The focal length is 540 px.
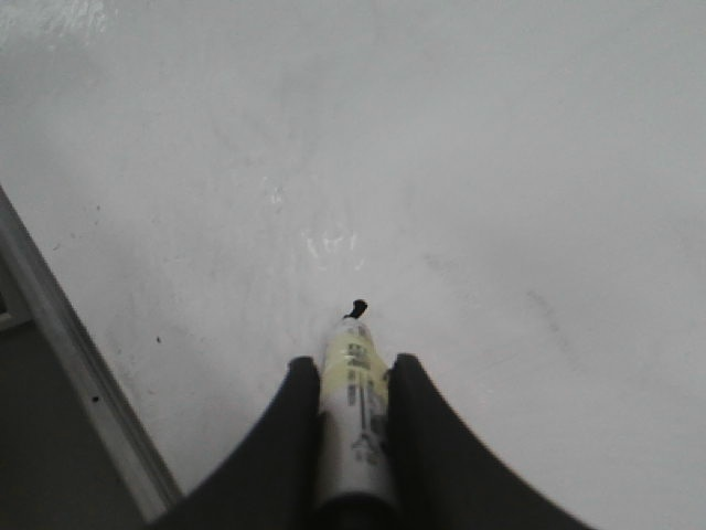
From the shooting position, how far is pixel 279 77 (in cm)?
24.7

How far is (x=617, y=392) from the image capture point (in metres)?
0.166

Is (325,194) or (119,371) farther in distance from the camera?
(119,371)

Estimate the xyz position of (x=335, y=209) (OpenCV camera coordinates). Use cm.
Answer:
(-0.9, -1.8, 22.0)

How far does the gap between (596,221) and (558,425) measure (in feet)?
0.220

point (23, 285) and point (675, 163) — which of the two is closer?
point (675, 163)

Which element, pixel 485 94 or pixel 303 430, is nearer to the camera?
pixel 303 430

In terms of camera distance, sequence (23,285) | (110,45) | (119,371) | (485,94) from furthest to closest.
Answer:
(110,45), (23,285), (119,371), (485,94)

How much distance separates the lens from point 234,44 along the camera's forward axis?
0.863 ft

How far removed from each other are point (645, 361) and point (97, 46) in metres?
0.309

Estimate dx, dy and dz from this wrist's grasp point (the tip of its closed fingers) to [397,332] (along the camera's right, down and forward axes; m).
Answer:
(0.014, -0.003, 0.081)

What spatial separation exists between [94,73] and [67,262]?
0.352ft

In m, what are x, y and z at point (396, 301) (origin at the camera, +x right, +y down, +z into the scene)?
(0.015, 0.018, 0.201)

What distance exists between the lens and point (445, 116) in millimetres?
209

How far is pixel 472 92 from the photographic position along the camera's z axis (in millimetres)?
207

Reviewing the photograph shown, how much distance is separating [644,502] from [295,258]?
14.5 cm

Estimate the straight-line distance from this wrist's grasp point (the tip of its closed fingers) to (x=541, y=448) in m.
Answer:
0.084

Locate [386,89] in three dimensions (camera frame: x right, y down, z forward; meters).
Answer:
(0.012, -0.067, 0.223)

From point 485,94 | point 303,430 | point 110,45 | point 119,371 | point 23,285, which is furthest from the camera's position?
point 110,45

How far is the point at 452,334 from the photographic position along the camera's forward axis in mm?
190

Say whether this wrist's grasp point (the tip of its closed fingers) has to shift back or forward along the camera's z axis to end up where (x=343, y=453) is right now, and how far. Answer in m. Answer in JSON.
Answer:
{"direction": "back", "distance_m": 0.034}

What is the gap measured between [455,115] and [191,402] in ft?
0.519

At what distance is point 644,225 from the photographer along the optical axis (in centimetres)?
17.3

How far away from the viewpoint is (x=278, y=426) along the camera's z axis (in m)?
0.085

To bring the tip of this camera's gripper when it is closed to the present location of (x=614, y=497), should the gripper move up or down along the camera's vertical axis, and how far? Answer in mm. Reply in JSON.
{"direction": "down", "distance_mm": 40}

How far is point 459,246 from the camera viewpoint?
0.642ft

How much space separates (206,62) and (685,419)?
0.247 metres
